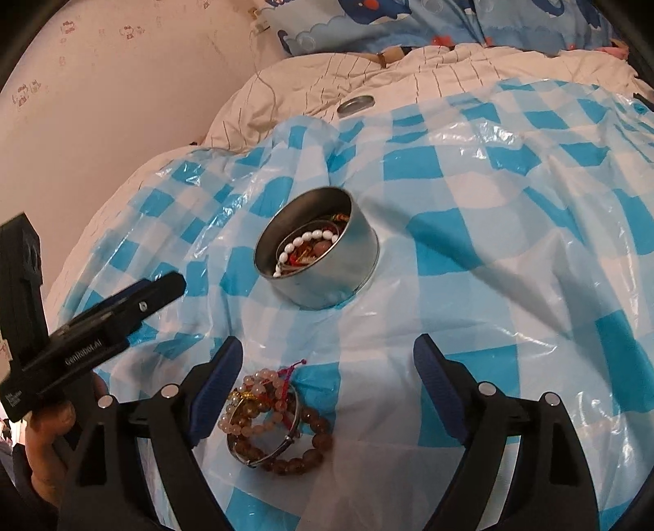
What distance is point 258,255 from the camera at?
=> 0.21 m
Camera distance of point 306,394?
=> 0.16 m
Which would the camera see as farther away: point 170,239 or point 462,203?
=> point 170,239
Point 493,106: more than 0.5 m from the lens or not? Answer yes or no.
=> no
